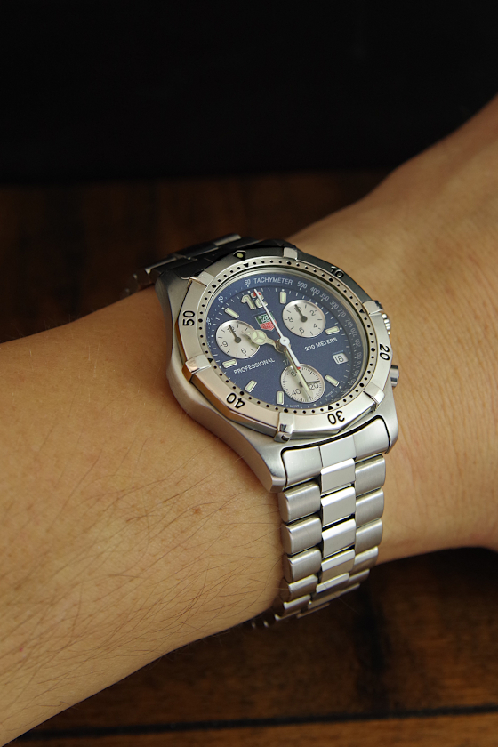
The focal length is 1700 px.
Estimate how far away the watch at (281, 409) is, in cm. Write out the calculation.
Opposite edges: (205, 241), (358, 586)
Actual size ≈ 6.8 cm
Apparent size = sqrt((358 - 205)^2 + (586 - 241)^2) = 377 px
Distance from the camera = focal length * actual size / apparent size = 1700 * 6.8 / 377 = 30.7 cm
